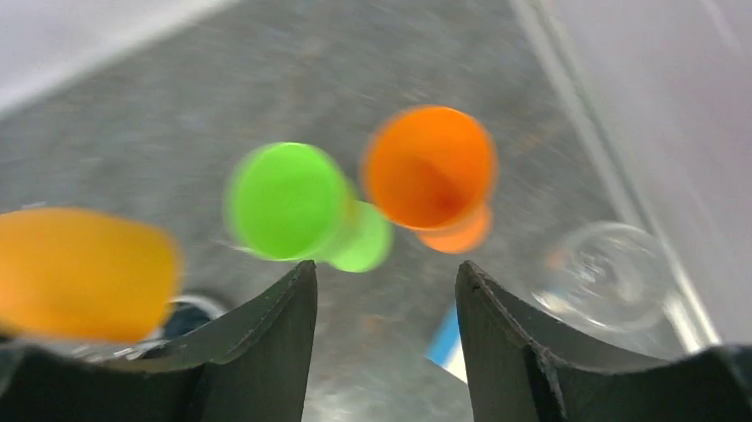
Measure the sideways offset of the orange cup @ x=430, y=162 from the jaws.
Answer:
29mm to the right, approximately.
What direction, left or right, puts the gripper in line with the yellow spatula @ x=72, y=270?
Answer:
The yellow spatula @ x=72, y=270? left.
Measured only along the gripper's pointing direction, how far away from the fingertips is the yellow spatula @ x=72, y=270?
Answer:
46mm more.
How far forward along the gripper's pointing direction does the orange cup @ x=430, y=162 sit relative to the gripper's fingertips?
Answer:
Close to 141mm.
